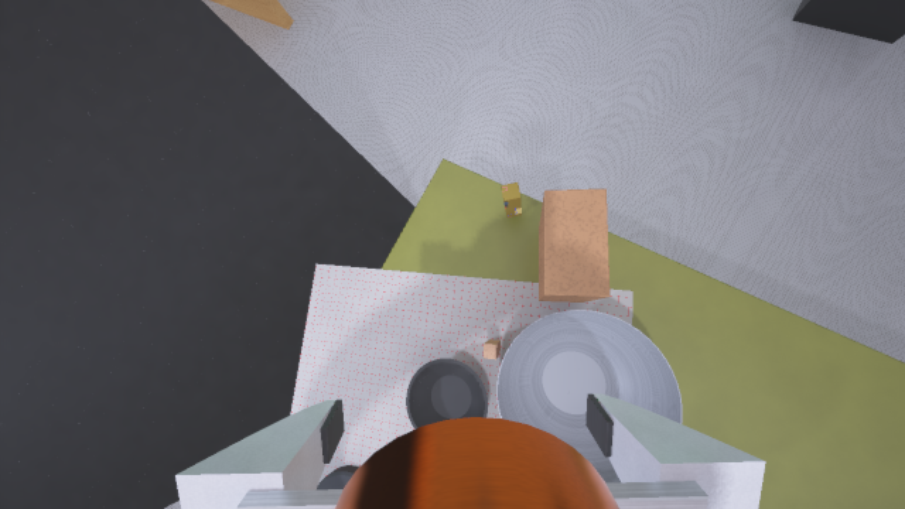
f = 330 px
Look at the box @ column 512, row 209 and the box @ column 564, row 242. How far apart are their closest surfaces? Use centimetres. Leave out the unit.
3

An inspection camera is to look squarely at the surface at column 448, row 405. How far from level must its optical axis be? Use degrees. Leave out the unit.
90

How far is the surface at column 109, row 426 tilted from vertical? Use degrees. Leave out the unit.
0

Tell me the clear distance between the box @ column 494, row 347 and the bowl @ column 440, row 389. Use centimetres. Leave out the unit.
2

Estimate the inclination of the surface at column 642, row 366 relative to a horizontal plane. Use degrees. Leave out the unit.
57

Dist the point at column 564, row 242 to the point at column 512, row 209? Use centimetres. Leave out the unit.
14

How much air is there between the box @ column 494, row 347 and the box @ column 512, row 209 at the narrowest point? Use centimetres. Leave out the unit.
16

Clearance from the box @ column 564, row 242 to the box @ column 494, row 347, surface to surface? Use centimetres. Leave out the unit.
7

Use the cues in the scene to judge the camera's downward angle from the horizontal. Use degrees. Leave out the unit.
74

